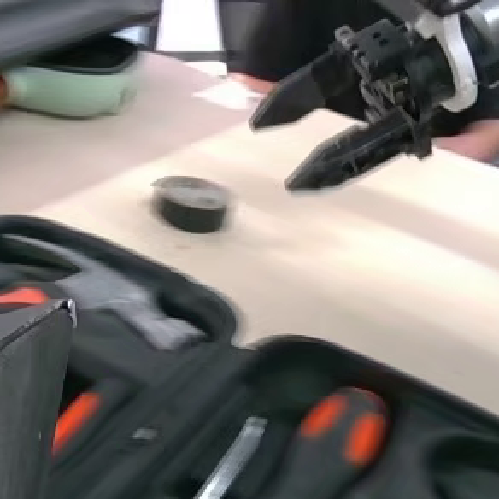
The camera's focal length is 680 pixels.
Does the small dark tape roll seen at <190, 205> measure less than 7.3 centimeters from side to side? Write 1 for yes and 0 for no.
1
